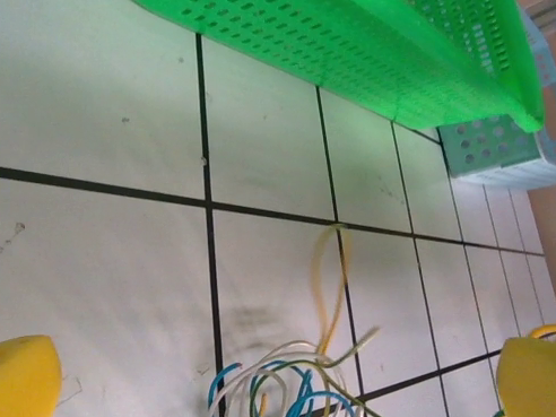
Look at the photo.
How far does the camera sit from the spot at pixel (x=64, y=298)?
Roughly 149 mm.
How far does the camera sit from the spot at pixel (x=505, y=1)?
Roughly 383 mm.
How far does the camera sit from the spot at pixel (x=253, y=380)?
Roughly 194 mm.
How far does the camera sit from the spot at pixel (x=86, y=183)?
Roughly 164 mm.
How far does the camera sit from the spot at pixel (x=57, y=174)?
Roughly 157 mm.
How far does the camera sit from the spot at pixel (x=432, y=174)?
Roughly 407 mm.
